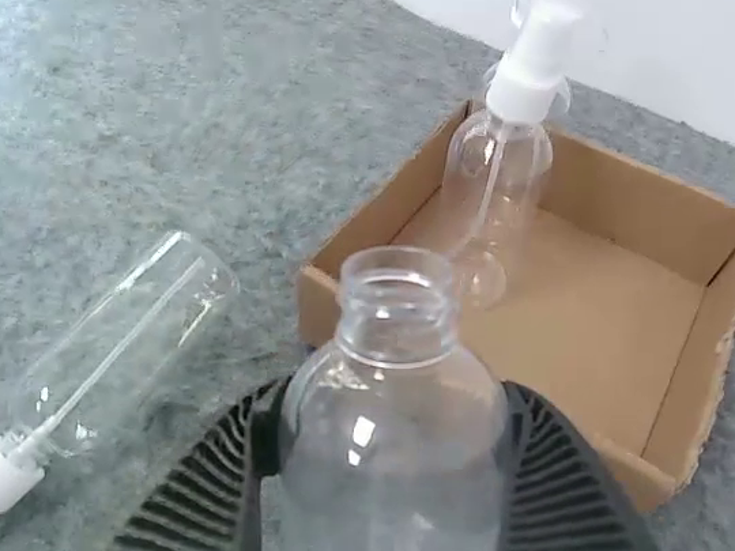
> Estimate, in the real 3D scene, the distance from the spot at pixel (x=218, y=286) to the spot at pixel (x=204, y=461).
20.4 centimetres
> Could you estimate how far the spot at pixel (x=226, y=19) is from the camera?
43.8 centimetres
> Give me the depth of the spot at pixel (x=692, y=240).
30.4 centimetres
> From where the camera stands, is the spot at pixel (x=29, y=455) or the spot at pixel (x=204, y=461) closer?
the spot at pixel (x=204, y=461)
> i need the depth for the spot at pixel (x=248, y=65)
40.8 centimetres
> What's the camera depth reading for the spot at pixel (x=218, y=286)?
29.8 centimetres
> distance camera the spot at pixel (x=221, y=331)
28.3 centimetres
